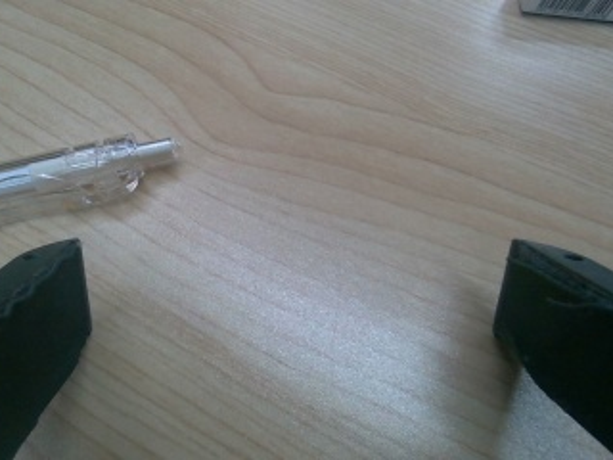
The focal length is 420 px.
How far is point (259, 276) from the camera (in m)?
0.102
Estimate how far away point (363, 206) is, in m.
0.111
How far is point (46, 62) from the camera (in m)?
0.136
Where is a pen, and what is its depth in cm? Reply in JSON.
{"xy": [12, 186], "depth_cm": 10.5}
